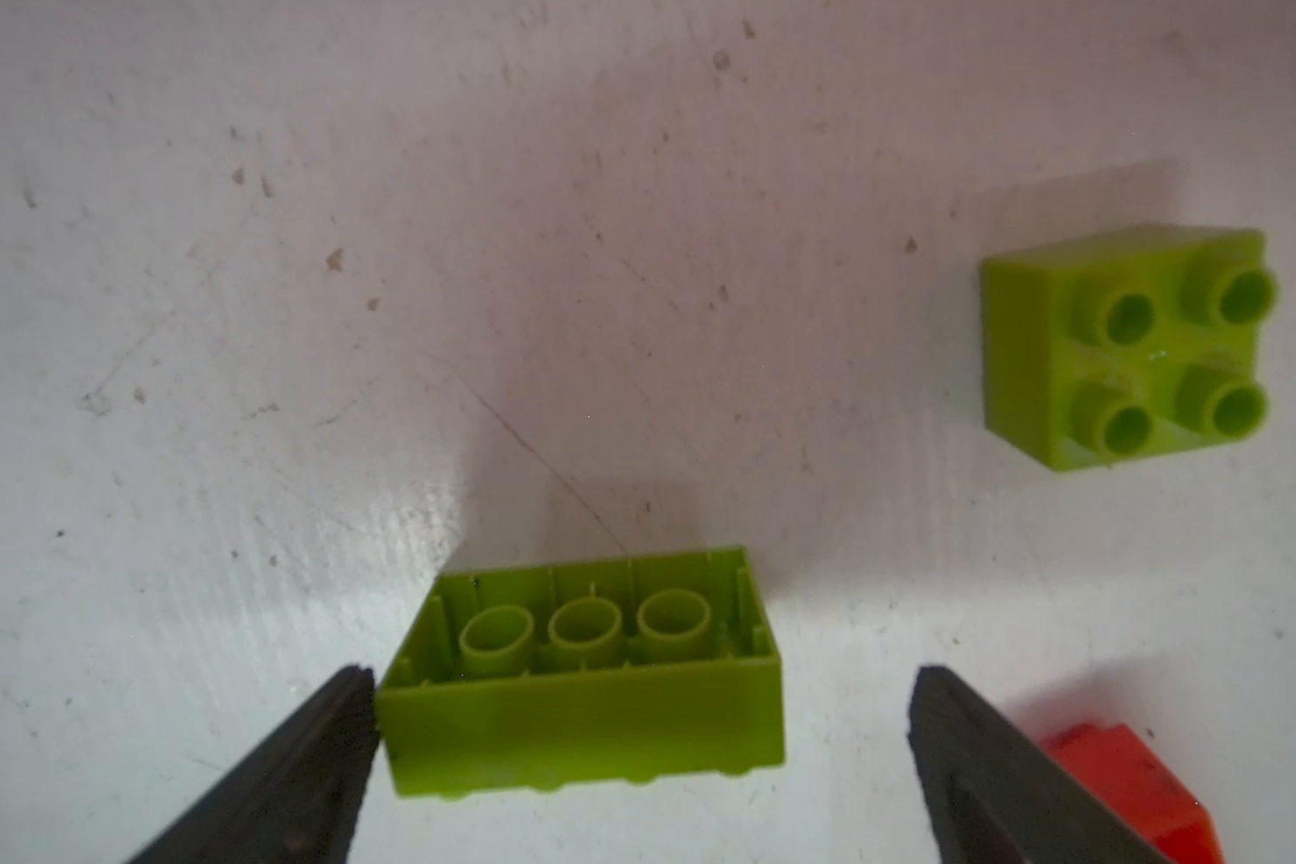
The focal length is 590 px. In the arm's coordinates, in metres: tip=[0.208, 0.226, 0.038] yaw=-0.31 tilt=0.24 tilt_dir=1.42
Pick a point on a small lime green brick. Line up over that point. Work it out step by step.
Small lime green brick: pixel (1123, 317)
Spot straight below the gripper: (631, 699)
Error right in the picture ≈ 0.073 m
Error up in the picture ≈ 0.056 m
Picture right, in the arm's axes = (cos(yaw), sin(yaw)) = (cos(-0.31), sin(-0.31)) = (0.952, -0.305)
Picture up, in the arm's axes = (-sin(yaw), cos(yaw)) = (0.305, 0.952)
Move = error right · picture right + error up · picture up = 0.073 · (0.952, -0.305) + 0.056 · (0.305, 0.952) = (0.087, 0.031) m
Target = tip + move = (0.208, 0.226) + (0.087, 0.031) = (0.295, 0.257) m
Distance to move = √(0.087² + 0.031²) = 0.092 m
Lined up already (within 0.02 m)? 0.092 ≥ 0.02, so no
